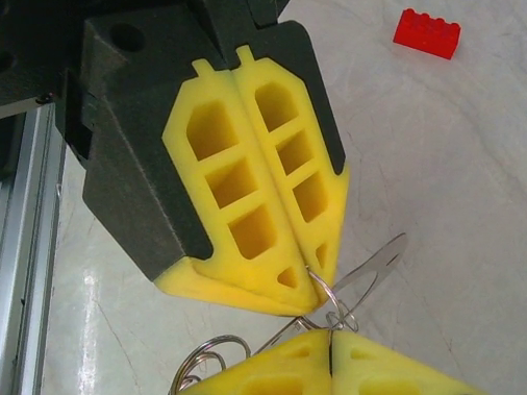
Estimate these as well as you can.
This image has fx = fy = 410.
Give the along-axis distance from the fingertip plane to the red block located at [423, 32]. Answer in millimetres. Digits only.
380
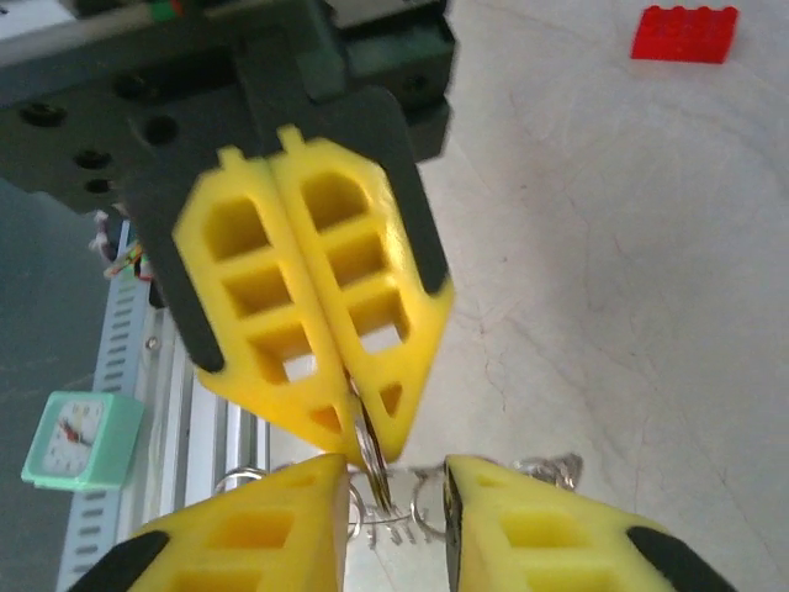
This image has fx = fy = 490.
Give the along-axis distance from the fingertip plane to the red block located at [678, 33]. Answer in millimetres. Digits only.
329
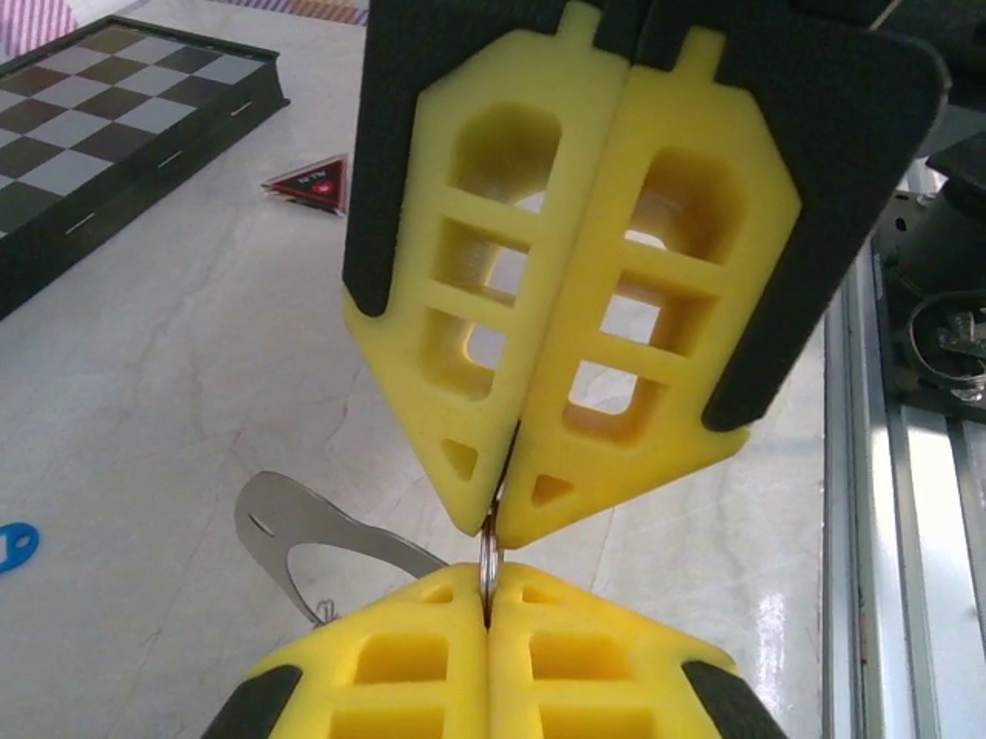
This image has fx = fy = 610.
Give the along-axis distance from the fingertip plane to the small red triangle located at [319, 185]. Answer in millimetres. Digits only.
375
